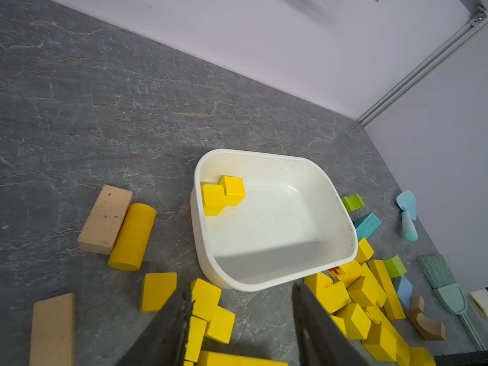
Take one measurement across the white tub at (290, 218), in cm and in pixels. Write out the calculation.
True size: about 16.4 cm
Opposite edges: (249, 151), (287, 281)
Size in pixels = sqrt((287 - 249)^2 + (281 - 151)^2) = 135 px
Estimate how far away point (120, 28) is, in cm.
40.8
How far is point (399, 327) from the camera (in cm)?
35.1
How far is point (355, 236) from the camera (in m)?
0.306
